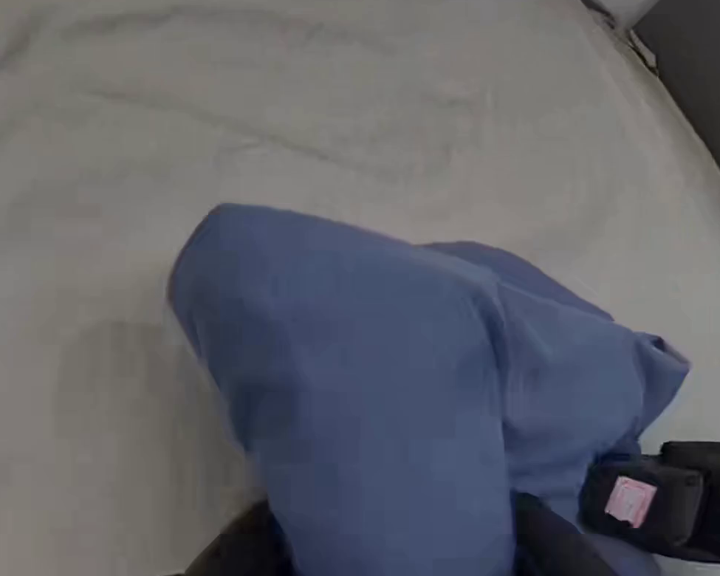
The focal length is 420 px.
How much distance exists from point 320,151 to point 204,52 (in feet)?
0.313

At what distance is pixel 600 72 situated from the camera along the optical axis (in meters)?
0.508

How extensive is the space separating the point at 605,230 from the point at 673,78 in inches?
43.07

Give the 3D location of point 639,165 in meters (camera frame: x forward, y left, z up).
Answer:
(0.376, -0.299, 0.138)

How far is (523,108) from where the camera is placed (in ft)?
1.029

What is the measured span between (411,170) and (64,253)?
0.166m

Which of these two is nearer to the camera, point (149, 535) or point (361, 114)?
point (149, 535)

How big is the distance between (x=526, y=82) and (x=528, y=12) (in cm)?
29.1

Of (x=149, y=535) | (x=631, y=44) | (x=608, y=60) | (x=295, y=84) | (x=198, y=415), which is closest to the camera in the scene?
(x=149, y=535)

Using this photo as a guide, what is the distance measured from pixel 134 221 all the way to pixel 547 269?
206 mm

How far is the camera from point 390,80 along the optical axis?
9.99 inches

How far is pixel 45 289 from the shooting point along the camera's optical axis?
0.119 metres

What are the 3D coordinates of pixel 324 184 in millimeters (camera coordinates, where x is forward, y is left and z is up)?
(187, 17, 47)

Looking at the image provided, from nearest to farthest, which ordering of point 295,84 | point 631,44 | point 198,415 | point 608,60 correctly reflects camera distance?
point 198,415, point 295,84, point 608,60, point 631,44

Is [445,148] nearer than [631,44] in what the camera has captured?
Yes

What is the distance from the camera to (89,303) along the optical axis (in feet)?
0.406

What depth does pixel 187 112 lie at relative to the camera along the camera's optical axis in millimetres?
178

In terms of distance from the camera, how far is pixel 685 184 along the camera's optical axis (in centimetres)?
42.9

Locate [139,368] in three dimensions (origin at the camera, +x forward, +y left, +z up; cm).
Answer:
(12.1, 7.0, -2.5)

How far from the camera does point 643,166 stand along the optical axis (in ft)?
1.243

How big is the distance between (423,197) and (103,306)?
0.153 meters

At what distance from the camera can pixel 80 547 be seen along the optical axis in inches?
3.49

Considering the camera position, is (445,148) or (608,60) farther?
(608,60)
